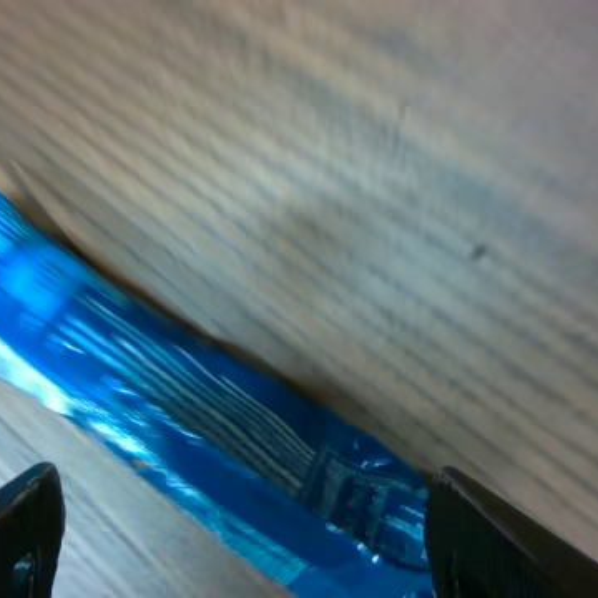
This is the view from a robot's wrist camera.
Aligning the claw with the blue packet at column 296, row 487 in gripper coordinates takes 18 mm right and 62 mm down.
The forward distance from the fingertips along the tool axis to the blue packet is 66 mm.
